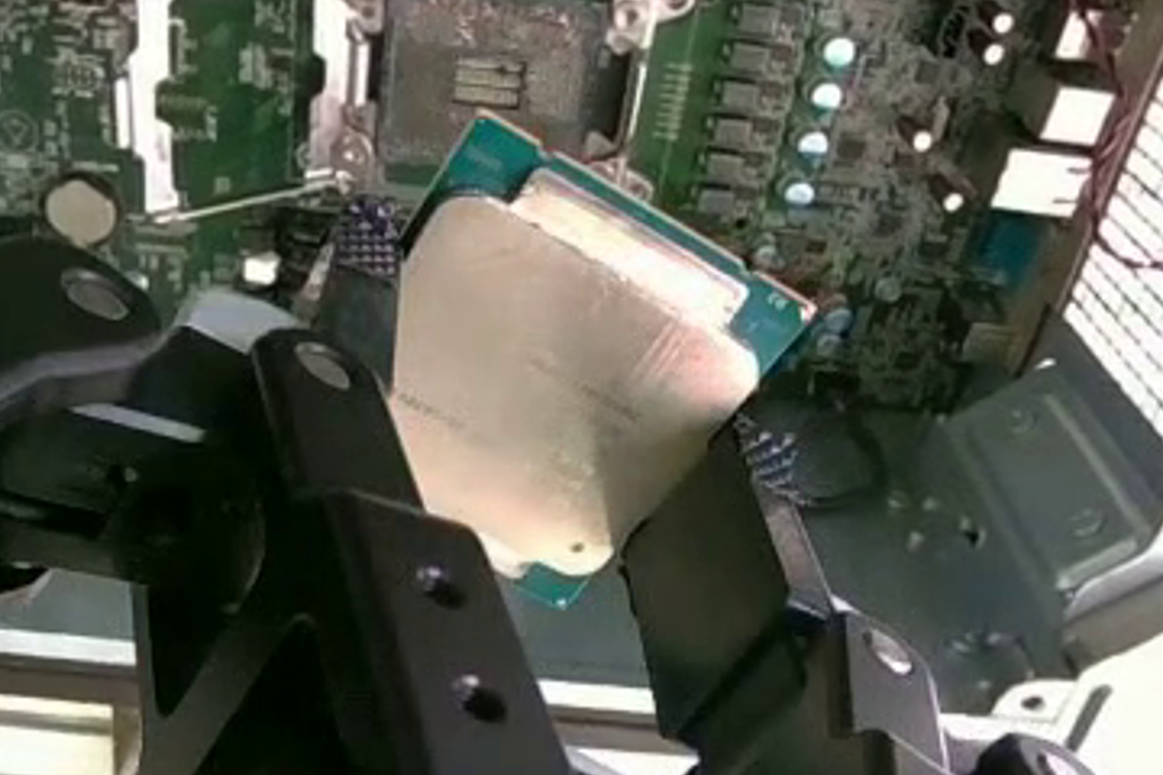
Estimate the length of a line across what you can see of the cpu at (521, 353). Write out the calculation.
Physical size ≈ 4.0 cm
Edge pixels: (397, 276), (693, 461)
Size in pixels = sqrt((693 - 397)^2 + (461 - 276)^2) = 349 px
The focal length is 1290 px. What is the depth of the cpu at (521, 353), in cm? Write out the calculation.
Depth = focal length * physical size / size in pixels = 1290 * 4.0 / 349 = 14.8 cm
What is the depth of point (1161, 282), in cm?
30.6
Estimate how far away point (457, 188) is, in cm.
13.7
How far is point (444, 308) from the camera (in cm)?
14.1
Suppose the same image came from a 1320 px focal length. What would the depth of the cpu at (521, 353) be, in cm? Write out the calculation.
Depth = focal length * physical size / size in pixels = 1320 * 4.0 / 349 = 15.1 cm
